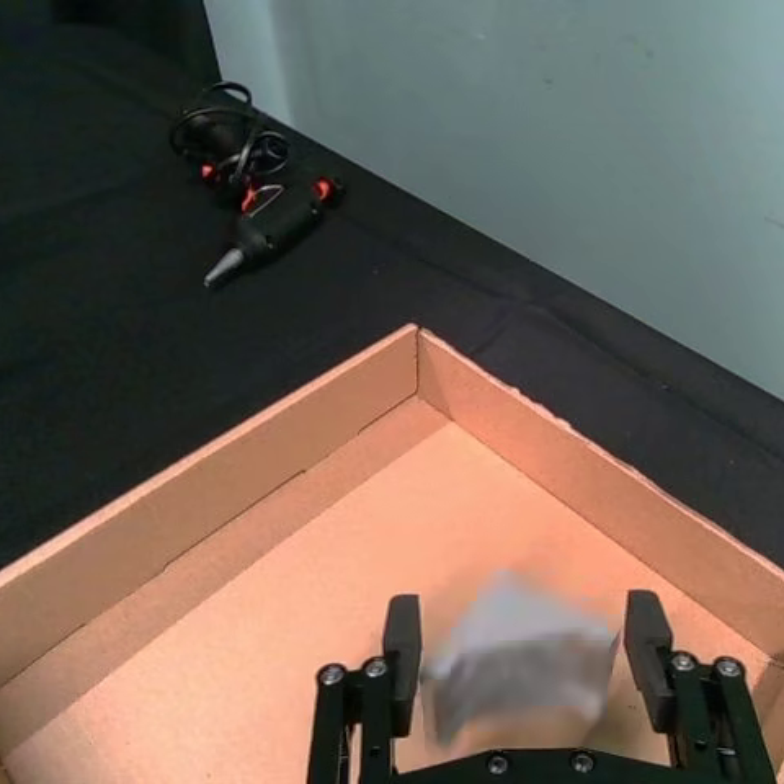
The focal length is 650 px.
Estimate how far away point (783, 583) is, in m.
0.212
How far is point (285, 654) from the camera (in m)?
0.216
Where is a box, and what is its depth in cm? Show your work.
Pixel: (147, 649)
Opposite edges: (28, 555), (757, 555)
Size in pixels = 757 - 28 = 729 px
Actual size ~ 23.1 cm
Distance = focal length * actual size / size in pixels = 650 * 23.1 / 729 = 20.6 cm
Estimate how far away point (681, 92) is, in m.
0.552
